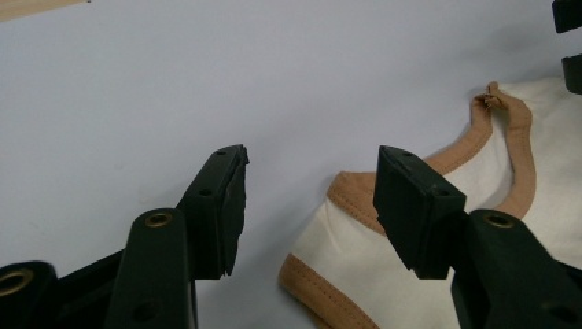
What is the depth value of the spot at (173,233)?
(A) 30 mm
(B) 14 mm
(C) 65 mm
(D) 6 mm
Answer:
(C) 65 mm
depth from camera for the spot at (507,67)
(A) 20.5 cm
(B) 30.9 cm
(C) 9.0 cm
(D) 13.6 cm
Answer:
(A) 20.5 cm
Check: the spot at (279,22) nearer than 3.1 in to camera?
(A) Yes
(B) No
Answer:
(B) No
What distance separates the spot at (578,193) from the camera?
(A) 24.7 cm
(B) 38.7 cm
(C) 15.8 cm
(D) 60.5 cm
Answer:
(C) 15.8 cm
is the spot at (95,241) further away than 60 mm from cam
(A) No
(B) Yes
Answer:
(B) Yes
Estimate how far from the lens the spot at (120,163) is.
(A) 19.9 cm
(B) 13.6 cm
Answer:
(B) 13.6 cm
